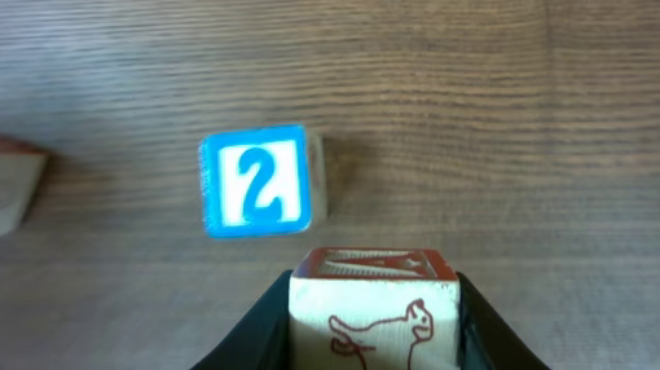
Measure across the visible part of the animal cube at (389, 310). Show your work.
Physical size ≈ 3.0 cm
Endpoints: (289, 310), (458, 310)
Size in the image = 458 − 289 = 169 px
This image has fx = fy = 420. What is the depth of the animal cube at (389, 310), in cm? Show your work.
Distance = focal length × physical size / size in the image = 420 × 3.0 / 169 = 7.5 cm
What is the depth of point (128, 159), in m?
0.150
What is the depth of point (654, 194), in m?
0.141
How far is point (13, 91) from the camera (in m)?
0.154
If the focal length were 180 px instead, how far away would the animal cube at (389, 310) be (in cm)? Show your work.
Distance = focal length × physical size / size in the image = 180 × 3.0 / 169 = 3.2 cm
